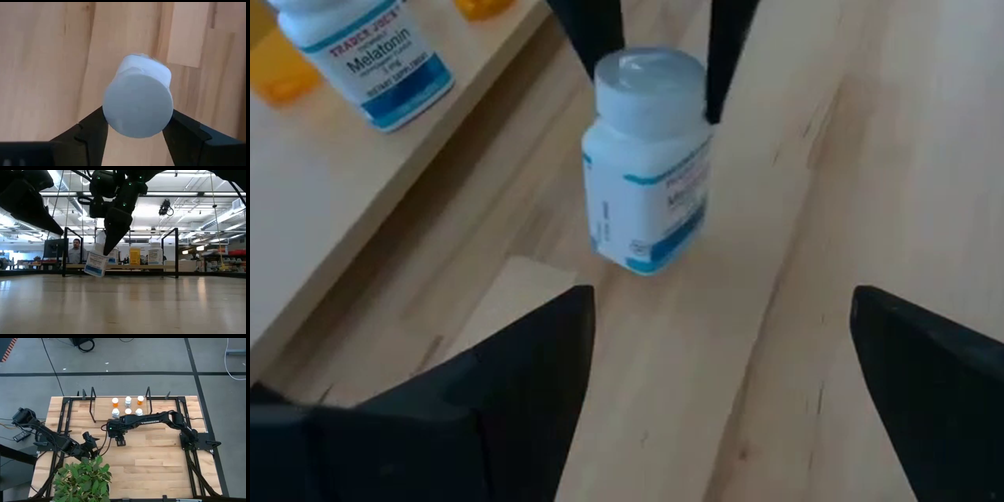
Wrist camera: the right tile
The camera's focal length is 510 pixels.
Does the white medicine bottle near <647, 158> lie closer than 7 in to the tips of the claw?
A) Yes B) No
A
